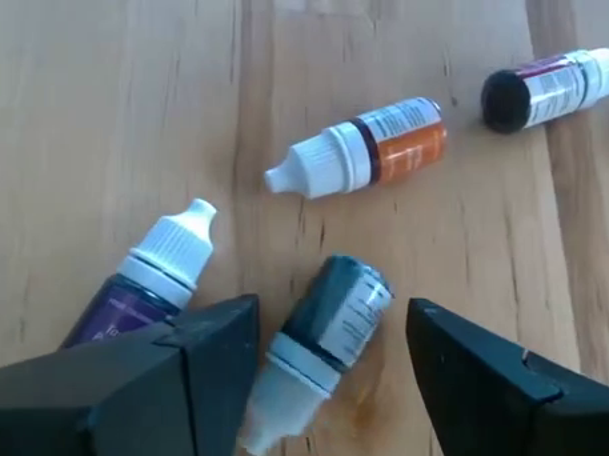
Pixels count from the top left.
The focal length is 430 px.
Input: Taking horizontal pixel position as a number rising toward the right, does the teal bottle at (328, 327) score lower than the purple bottle at (136, 288)?
1) yes
2) no
Output: 2) no
Input: If the teal bottle at (328, 327) were mistakenly moved to exactly where the purple bottle at (136, 288) is, would it shift to the right or left?
1) left
2) right
Output: 1) left
